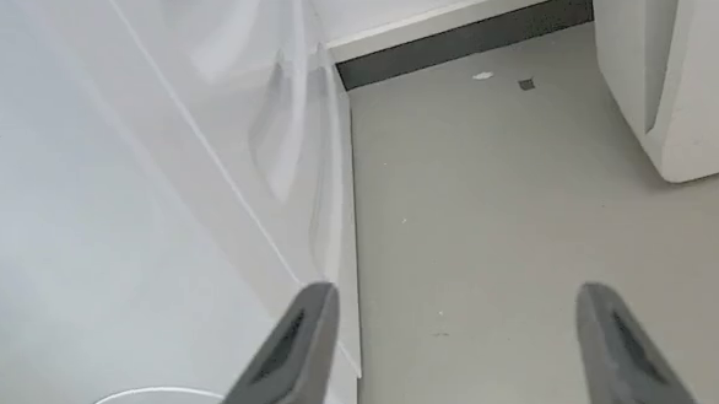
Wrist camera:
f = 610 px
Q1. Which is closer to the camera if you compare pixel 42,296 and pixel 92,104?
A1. Pixel 92,104

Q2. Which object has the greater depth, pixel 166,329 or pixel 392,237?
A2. Pixel 392,237

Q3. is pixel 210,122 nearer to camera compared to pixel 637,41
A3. Yep

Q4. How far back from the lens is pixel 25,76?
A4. Approximately 9.6 in

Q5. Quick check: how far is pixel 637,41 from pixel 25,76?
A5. Approximately 17.0 in

